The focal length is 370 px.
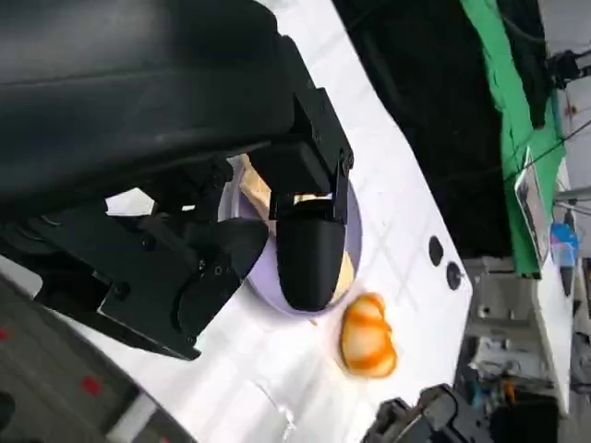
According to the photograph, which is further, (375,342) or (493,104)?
(493,104)

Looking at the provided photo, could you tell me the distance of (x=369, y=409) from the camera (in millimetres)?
467

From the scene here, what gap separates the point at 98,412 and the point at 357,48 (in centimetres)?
100.8

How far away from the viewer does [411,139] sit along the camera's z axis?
0.89 metres

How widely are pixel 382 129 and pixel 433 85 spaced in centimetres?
30.8

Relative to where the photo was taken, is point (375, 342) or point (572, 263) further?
point (572, 263)

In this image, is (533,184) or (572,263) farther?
(572,263)

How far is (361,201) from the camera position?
0.51 metres

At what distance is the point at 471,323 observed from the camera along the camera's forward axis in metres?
1.29

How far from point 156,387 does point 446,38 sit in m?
0.79

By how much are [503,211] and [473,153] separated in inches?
7.06

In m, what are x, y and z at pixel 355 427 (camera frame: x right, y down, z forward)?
(0.068, 0.252, 0.441)

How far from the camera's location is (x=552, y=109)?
1208 millimetres

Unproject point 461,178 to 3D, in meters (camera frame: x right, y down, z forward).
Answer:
(0.398, -0.111, 0.898)

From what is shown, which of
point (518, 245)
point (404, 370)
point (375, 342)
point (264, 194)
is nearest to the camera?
point (264, 194)

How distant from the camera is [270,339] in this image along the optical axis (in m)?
0.36

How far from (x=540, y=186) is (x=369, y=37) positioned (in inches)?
26.36

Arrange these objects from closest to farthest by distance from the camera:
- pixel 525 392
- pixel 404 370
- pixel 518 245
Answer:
pixel 404 370 < pixel 518 245 < pixel 525 392

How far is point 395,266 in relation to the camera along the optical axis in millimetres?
557

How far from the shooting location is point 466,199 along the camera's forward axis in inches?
36.51

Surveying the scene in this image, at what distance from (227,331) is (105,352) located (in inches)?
4.04

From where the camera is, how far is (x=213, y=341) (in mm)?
314

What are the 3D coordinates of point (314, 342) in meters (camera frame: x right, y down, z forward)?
(0.016, 0.134, 0.405)
